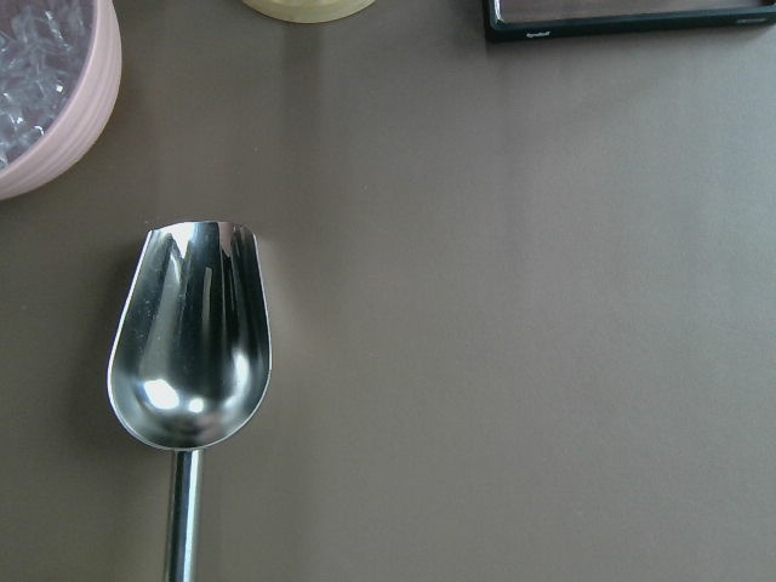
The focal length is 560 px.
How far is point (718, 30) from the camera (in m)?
0.397
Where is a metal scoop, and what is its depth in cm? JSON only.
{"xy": [189, 366], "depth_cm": 35.6}
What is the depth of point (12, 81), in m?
0.337
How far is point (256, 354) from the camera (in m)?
0.349
